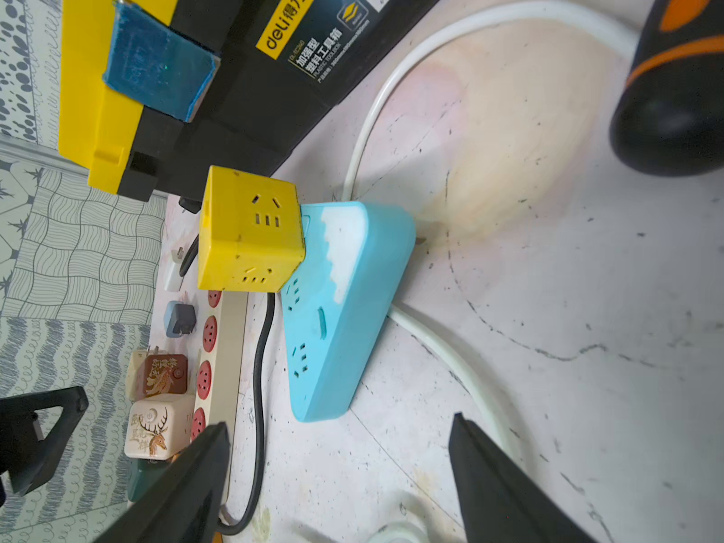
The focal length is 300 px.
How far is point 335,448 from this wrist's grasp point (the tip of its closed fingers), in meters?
0.127

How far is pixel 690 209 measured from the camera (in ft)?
0.363

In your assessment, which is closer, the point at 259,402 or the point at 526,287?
the point at 526,287

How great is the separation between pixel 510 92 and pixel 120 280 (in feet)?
2.802

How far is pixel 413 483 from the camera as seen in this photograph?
0.163m

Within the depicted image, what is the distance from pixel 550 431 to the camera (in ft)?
0.417

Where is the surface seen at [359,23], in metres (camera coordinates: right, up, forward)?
(-0.002, 0.152, 0.198)

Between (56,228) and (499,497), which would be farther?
(56,228)

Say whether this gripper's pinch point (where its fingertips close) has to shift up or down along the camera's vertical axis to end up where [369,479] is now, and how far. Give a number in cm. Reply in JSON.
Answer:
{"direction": "down", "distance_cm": 6.6}

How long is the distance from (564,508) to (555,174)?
122mm

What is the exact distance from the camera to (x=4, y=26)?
1.249 feet

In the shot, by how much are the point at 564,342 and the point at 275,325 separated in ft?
0.746

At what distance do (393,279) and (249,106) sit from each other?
0.624 ft

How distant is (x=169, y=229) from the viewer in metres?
0.674

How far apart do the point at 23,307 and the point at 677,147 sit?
90.8 centimetres

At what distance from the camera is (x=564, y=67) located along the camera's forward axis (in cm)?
14.3

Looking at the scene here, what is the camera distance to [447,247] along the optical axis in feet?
0.556

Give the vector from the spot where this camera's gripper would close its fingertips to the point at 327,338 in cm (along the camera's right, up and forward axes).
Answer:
(-1.1, 1.5, 6.9)

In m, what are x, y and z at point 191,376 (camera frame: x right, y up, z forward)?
(-0.252, -0.143, 0.428)

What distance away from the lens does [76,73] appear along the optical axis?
19.1cm

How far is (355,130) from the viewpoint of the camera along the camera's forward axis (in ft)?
0.788

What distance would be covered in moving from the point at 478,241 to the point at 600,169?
5.2cm

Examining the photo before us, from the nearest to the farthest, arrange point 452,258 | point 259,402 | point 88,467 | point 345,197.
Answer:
point 452,258, point 345,197, point 259,402, point 88,467

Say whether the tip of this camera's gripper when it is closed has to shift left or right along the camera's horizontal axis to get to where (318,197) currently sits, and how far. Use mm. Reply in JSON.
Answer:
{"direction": "left", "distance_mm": 31}

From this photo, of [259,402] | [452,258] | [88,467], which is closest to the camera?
[452,258]

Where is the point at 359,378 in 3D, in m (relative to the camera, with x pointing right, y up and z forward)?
(-0.003, -0.060, 0.185)

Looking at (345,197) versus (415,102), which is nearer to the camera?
(415,102)
